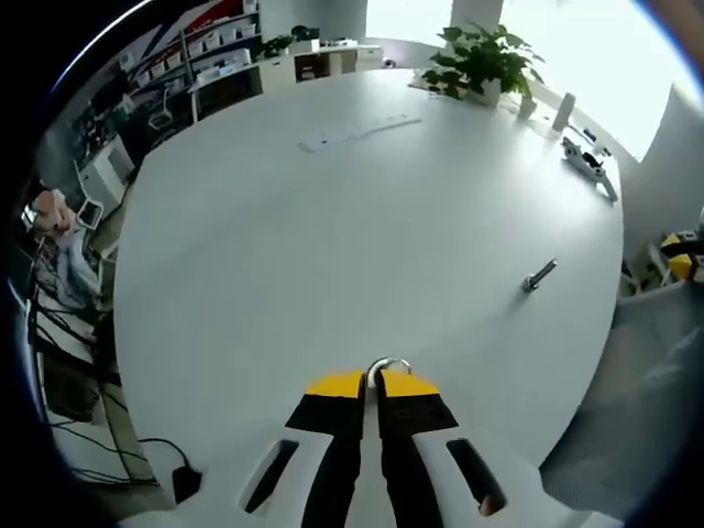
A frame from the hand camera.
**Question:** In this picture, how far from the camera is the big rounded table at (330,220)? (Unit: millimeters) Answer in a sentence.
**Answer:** The camera sees the big rounded table at (330,220) at a depth of 287 mm.

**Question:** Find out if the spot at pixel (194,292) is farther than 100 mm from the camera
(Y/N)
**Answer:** Y.

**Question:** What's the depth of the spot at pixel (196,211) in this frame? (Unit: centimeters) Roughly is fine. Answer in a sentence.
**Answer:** The depth of the spot at pixel (196,211) is 30 cm.

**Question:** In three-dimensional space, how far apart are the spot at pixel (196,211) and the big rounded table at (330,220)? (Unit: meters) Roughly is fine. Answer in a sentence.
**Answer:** Measured in 3D, the distance from the spot at pixel (196,211) to the big rounded table at (330,220) is 0.24 m.

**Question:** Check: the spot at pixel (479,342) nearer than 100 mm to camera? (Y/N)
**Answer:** N.

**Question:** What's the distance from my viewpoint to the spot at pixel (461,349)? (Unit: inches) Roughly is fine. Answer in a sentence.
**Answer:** Measured from the camera, the spot at pixel (461,349) is 8 in away.

